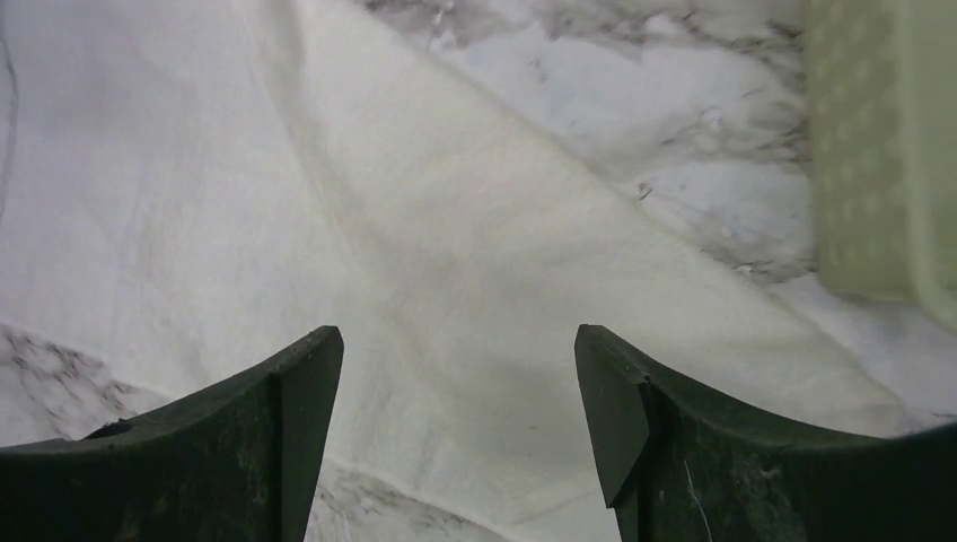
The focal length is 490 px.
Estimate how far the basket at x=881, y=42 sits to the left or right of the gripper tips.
12.9 cm to the right
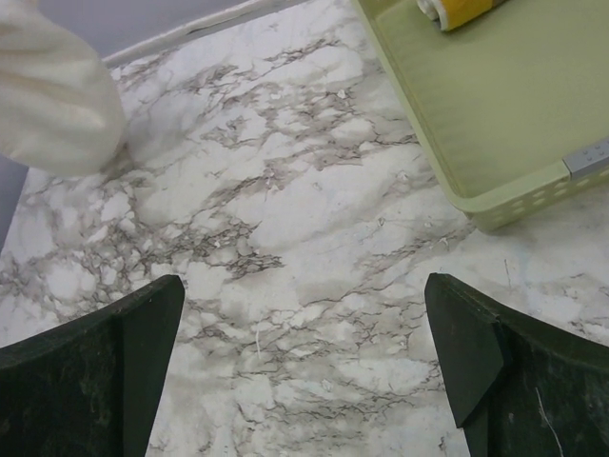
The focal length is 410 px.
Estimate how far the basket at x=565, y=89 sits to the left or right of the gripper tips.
19.8 cm to the right
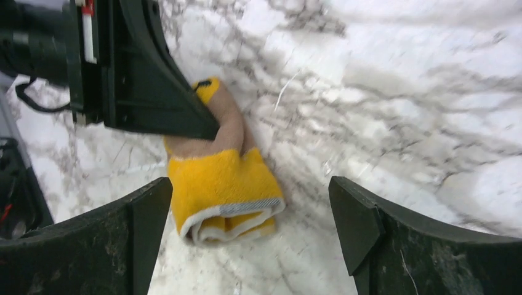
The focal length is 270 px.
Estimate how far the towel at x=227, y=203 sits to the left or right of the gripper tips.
1.6 cm to the left
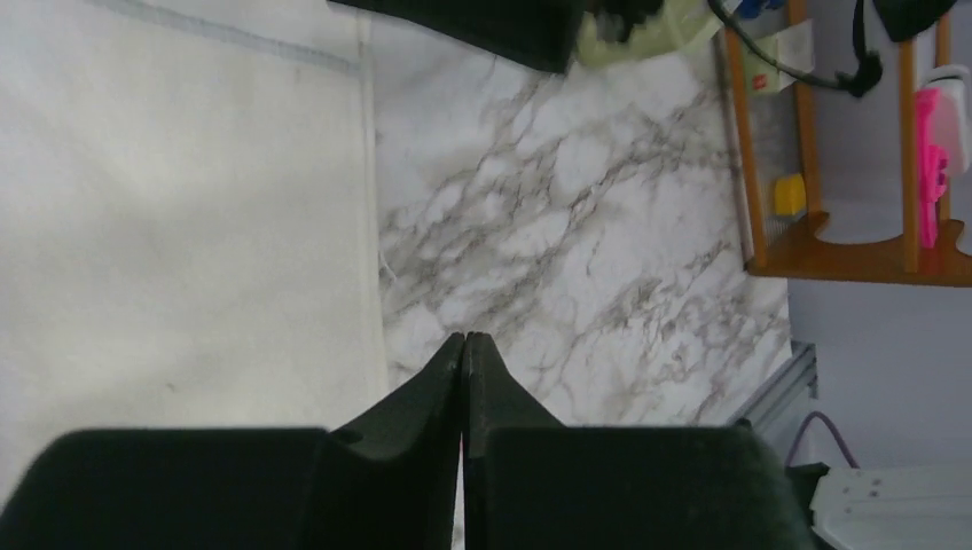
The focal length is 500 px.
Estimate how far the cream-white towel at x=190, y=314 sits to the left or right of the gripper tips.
13.0 cm to the left
